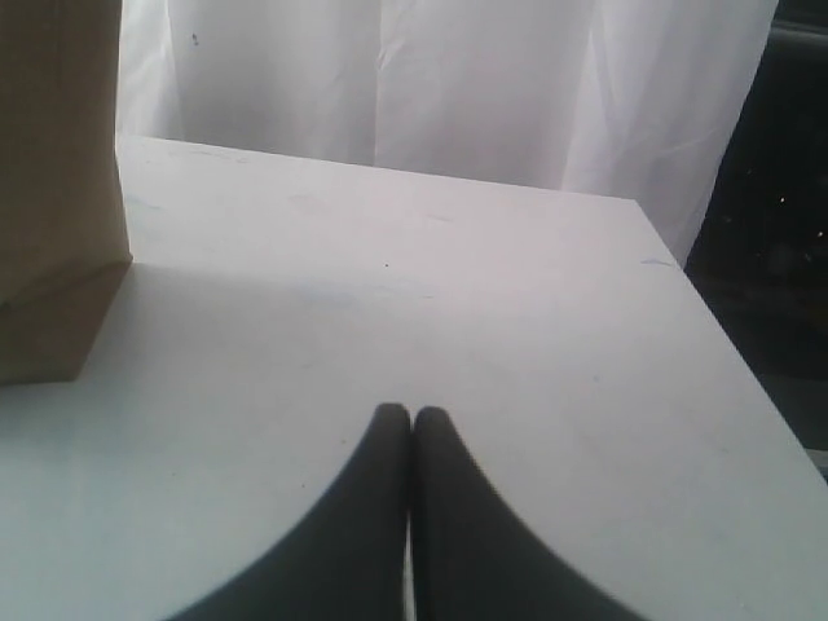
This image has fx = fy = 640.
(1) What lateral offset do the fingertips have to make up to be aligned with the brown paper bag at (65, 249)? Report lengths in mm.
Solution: From here, 191 mm left.
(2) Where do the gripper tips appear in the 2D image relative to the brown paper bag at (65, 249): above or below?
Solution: The gripper tips appear below the brown paper bag at (65, 249) in the 2D image.
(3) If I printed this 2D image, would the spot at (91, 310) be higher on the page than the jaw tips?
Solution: Yes.
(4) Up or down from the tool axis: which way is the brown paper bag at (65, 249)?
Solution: The gripper should go down.
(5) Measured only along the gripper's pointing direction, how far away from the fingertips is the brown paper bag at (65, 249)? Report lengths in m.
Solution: It's 0.246 m.
